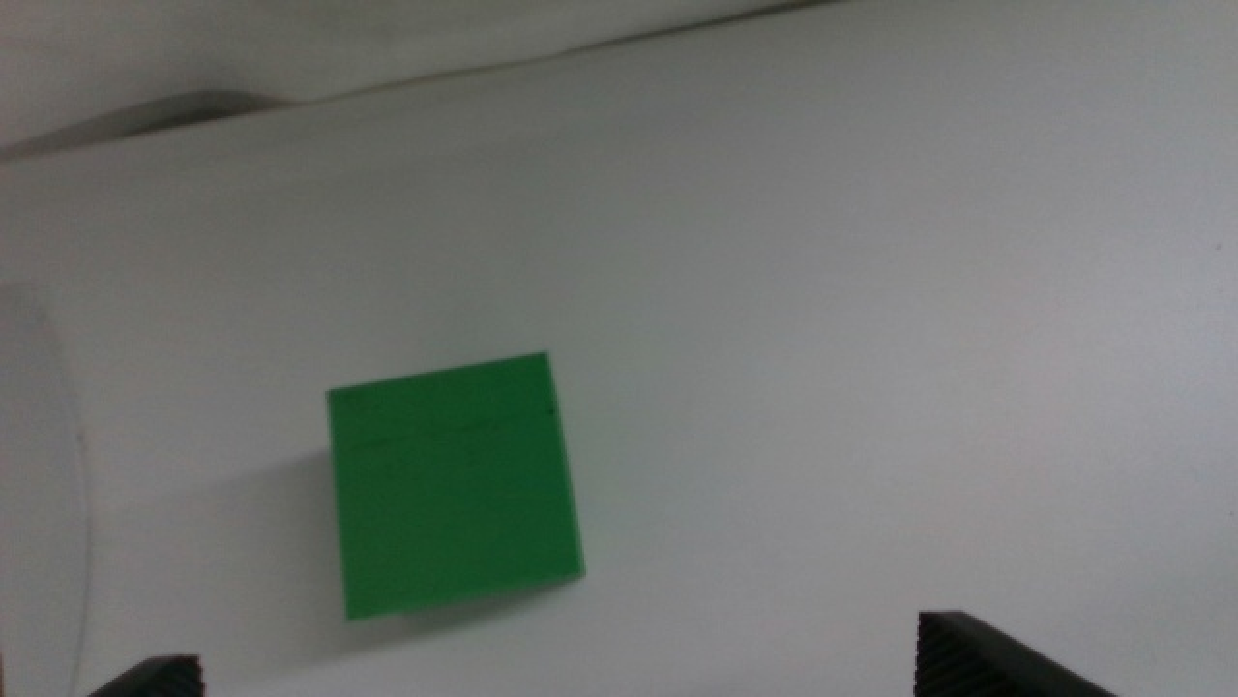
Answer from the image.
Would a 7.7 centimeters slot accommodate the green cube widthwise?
Yes.
